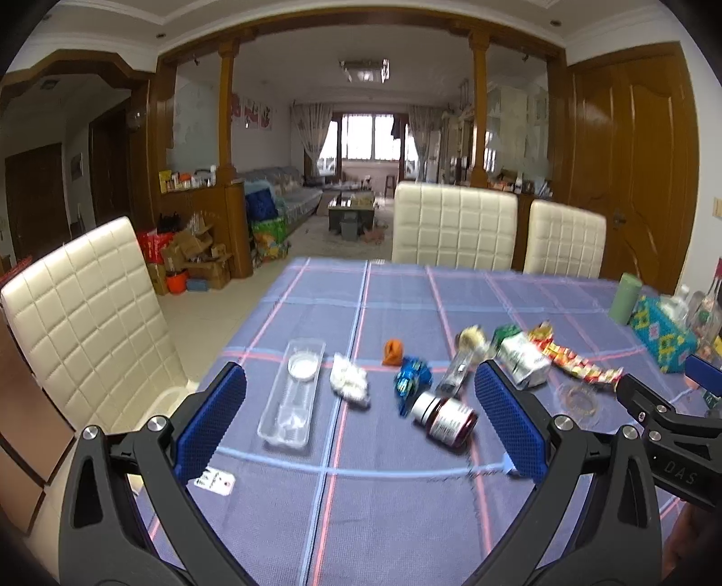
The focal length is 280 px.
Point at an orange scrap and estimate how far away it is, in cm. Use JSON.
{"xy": [393, 352], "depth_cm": 38.0}
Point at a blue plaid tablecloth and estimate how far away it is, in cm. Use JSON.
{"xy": [384, 505], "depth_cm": 20.3}
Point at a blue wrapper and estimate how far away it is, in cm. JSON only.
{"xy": [411, 377], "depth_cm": 31.8}
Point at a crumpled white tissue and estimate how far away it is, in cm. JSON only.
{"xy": [348, 381], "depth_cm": 32.3}
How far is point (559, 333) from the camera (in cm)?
44.5
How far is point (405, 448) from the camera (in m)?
0.263
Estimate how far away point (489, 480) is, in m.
0.216
